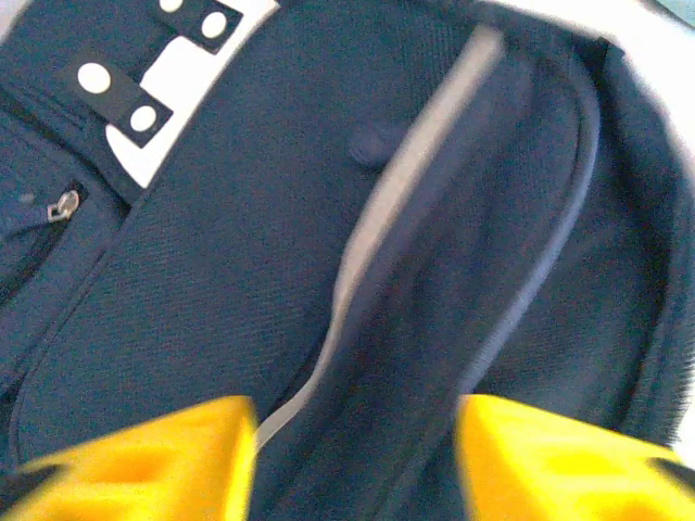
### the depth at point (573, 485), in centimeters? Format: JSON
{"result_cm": 5.8}

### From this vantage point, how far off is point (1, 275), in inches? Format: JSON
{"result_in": 9.0}

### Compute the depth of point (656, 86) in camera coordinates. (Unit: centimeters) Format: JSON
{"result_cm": 32.8}

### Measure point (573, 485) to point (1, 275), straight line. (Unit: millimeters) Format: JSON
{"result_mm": 278}

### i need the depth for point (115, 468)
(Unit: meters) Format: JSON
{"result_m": 0.067}

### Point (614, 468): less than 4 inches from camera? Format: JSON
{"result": true}

